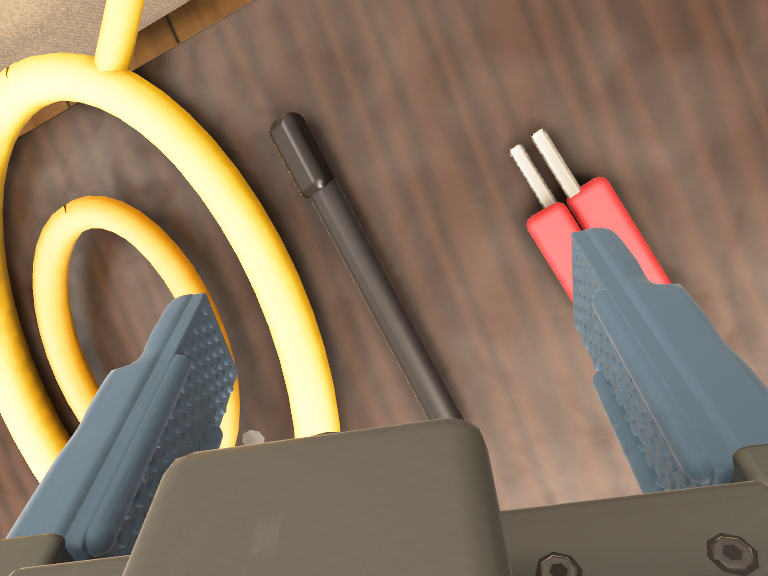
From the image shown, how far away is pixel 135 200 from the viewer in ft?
1.129

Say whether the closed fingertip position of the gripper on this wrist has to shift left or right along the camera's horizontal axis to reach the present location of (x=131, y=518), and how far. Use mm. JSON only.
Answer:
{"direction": "left", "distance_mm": 48}

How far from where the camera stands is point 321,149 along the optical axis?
0.321 meters

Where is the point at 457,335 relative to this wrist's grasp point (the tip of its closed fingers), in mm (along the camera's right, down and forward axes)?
(37, 21, 160)

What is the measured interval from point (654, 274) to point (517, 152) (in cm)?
8.9

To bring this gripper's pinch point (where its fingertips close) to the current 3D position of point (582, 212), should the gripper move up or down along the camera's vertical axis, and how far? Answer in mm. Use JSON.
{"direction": "up", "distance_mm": 42}

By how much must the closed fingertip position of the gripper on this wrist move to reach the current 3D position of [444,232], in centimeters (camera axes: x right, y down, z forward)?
(3.0, -3.5, 15.5)

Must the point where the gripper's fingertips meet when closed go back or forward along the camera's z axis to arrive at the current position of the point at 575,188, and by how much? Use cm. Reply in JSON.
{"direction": "forward", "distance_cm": 13.1}

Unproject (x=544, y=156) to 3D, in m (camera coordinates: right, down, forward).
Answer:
(0.079, -0.065, 0.292)

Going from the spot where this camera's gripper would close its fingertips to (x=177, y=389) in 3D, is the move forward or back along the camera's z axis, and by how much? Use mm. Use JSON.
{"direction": "back", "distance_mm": 33}

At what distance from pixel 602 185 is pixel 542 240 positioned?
0.125 ft

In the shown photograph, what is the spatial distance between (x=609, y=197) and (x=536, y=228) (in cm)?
3.7

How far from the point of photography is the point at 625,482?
12.21 inches

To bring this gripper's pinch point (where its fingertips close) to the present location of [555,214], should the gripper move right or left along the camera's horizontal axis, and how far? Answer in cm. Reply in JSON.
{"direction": "right", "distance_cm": 8.2}

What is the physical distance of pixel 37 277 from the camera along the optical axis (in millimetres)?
331

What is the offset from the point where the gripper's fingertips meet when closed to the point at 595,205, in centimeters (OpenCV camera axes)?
(10.1, -4.5, 12.9)

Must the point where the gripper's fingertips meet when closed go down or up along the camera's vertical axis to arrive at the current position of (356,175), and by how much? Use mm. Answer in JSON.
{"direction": "up", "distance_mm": 66}

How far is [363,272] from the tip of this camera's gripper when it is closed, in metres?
0.151

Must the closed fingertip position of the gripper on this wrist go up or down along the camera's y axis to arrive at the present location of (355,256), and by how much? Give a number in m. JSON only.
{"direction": "up", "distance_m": 0.021}

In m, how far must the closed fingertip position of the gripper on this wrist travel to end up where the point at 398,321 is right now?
0.150
